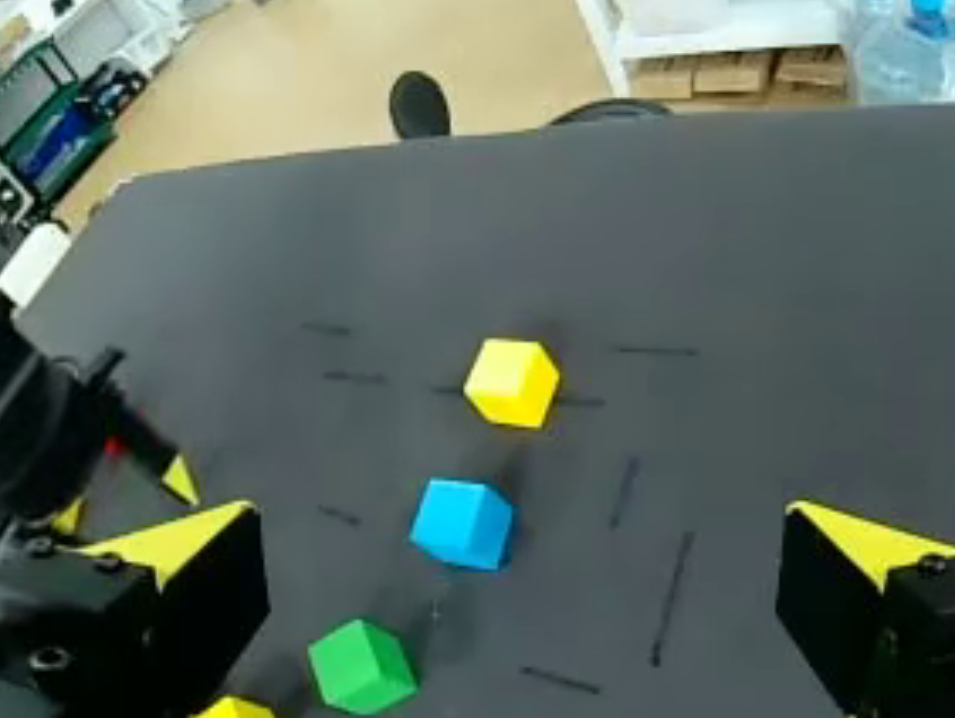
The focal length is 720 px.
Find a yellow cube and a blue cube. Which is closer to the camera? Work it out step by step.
Yellow cube: pixel (513, 381), depth ≈ 32.7 cm
Blue cube: pixel (462, 526), depth ≈ 28.2 cm
Compare the depths: 28.2 < 32.7
Closer to the camera: blue cube
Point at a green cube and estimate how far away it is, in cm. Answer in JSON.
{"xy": [364, 675], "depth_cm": 24.8}
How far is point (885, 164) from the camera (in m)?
0.366
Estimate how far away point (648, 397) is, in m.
0.328
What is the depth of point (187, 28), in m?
4.414
